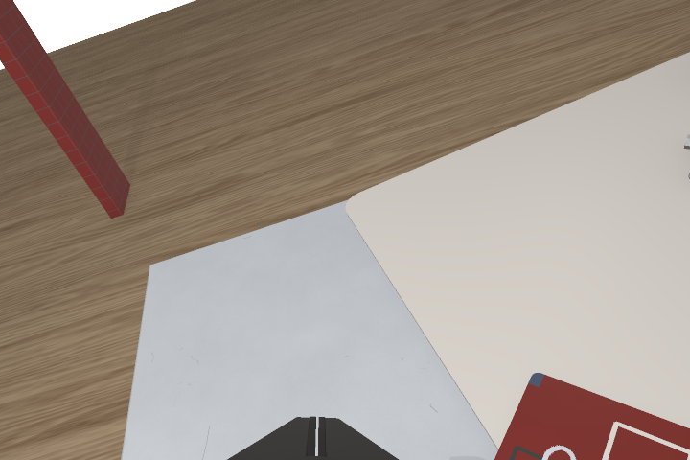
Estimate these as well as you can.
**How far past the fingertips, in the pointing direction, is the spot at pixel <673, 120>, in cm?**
About 16.9cm.

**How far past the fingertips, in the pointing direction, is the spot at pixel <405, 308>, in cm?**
About 11.6cm.

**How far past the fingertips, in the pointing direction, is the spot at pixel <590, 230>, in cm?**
About 12.0cm.

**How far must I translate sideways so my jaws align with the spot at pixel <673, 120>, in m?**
Close to 0.227m right.

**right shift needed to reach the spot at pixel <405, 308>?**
yes

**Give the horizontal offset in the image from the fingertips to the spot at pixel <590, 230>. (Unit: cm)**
I'd say 14.8cm right.

